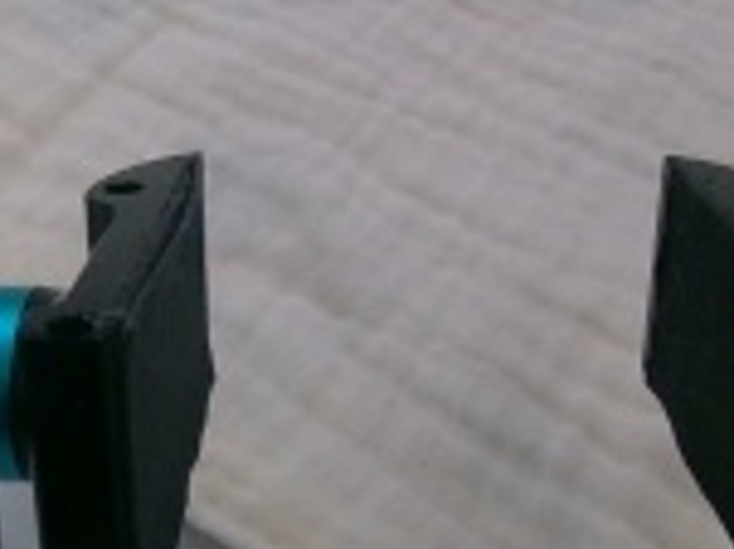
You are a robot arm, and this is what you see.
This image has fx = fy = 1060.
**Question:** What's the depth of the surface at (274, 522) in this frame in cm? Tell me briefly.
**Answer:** 14.0 centimeters.

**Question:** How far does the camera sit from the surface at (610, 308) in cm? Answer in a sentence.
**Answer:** I'd estimate 16.1 centimeters.

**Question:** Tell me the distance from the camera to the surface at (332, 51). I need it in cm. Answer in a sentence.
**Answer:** That's 18.7 centimeters.

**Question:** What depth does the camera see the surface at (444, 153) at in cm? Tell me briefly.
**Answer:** Looks like 17.5 centimeters.

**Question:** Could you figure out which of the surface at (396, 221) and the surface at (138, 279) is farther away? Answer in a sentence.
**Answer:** It's the surface at (396, 221).

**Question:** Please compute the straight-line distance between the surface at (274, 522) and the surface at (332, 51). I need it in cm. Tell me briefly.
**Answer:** About 8.6 centimeters.

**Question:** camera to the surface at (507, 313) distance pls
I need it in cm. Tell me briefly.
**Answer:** 15.9 centimeters or so.

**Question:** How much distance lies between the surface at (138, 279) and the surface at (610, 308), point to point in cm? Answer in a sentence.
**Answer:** My estimate is 9.7 centimeters.

